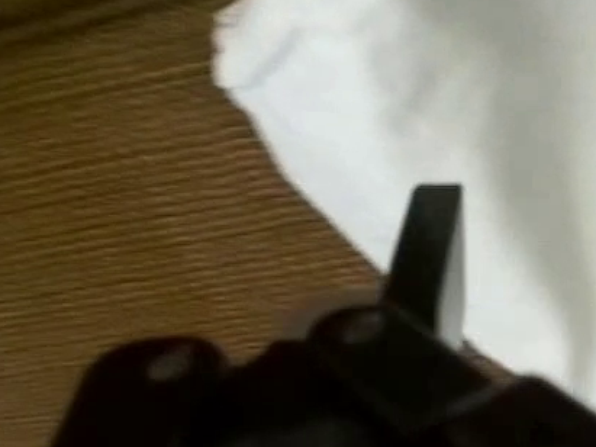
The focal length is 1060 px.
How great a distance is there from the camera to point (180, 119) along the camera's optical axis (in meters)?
0.330

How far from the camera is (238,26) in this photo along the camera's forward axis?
0.272 m

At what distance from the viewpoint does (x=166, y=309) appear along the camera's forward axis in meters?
0.374

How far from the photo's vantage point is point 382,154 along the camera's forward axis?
0.848 ft

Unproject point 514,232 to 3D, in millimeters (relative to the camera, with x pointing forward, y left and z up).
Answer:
(273, -55, -3)

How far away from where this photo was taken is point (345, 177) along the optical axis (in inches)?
10.86

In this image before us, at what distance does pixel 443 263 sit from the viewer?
0.437 feet

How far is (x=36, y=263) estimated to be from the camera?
381mm

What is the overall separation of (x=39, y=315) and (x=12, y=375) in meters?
0.038

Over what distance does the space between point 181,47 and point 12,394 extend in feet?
0.559

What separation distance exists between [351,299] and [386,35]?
0.132 metres

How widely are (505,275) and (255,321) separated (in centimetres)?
11.0

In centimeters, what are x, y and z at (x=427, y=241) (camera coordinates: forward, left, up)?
(13.8, -1.6, -0.2)

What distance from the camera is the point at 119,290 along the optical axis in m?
0.375

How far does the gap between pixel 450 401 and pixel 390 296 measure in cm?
3.0

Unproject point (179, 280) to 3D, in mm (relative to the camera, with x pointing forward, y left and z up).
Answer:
(364, 36, -18)

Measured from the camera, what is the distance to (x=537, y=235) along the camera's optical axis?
276 millimetres
